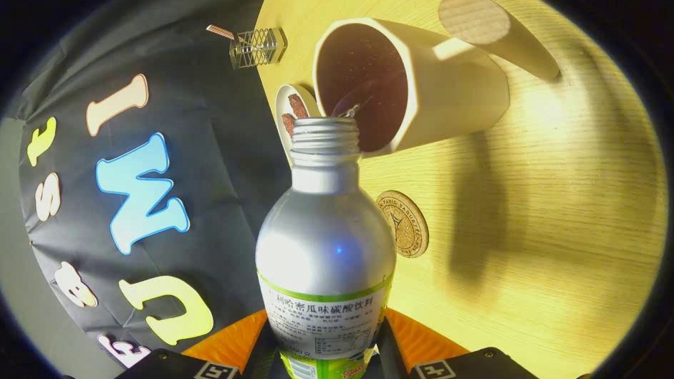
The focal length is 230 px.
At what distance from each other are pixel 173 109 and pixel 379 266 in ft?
2.748

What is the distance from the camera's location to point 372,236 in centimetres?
8.8

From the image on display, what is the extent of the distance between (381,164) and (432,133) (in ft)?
0.602

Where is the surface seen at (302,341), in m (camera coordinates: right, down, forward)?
(-0.016, 0.081, 0.087)

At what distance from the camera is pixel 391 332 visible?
0.099 m

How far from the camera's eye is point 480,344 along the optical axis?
0.199m

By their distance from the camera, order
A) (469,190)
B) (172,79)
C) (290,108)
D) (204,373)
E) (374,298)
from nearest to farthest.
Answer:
(204,373) < (374,298) < (469,190) < (290,108) < (172,79)

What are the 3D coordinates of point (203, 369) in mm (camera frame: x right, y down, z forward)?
(-51, 76, 51)

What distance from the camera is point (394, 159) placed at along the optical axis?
11.07 inches

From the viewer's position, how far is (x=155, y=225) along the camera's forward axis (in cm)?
55.9

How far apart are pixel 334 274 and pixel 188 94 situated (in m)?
0.850

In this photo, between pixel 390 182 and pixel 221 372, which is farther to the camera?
pixel 390 182

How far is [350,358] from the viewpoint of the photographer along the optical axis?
0.094 meters

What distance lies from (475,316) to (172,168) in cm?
82.6

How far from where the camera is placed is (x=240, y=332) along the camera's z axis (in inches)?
3.72

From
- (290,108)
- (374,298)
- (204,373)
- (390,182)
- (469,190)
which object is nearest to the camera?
(204,373)

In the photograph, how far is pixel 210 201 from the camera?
2.069 ft

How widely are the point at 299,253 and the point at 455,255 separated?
219mm

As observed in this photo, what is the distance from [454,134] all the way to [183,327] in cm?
90.5

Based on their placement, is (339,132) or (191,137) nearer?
(339,132)

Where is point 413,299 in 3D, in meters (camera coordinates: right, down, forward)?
(0.126, 0.198, 0.323)

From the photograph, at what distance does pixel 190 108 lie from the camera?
626mm

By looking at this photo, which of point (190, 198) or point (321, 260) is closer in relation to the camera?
point (321, 260)
